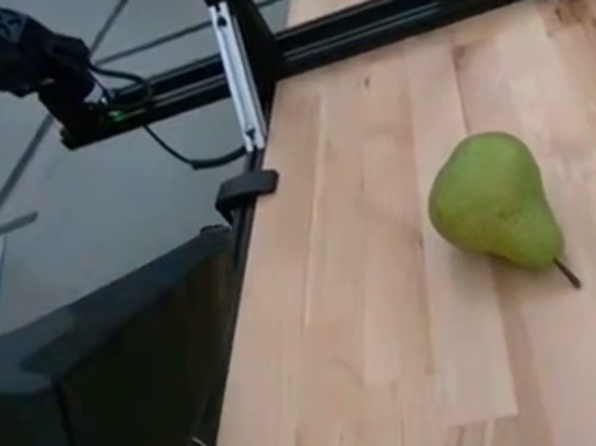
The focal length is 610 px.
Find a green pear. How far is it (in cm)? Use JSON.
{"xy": [501, 198], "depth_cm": 37.4}
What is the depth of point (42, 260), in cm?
191.4
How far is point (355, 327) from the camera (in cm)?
41.1
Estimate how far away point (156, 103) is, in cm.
70.2
